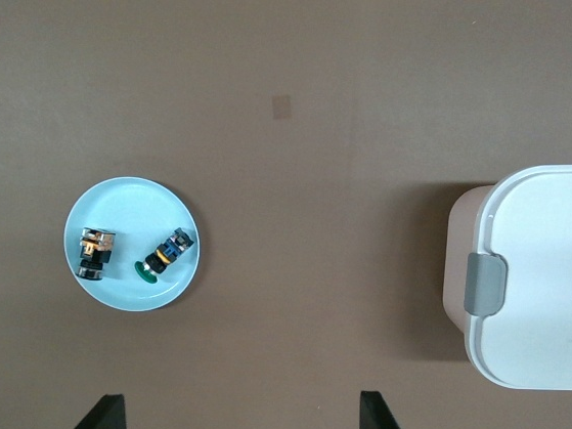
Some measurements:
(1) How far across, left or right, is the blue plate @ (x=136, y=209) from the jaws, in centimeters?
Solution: 17.4 cm to the left.
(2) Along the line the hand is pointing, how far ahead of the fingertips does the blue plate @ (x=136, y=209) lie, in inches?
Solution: 15.3 in.
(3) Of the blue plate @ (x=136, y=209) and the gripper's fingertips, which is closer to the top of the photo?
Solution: The blue plate @ (x=136, y=209).
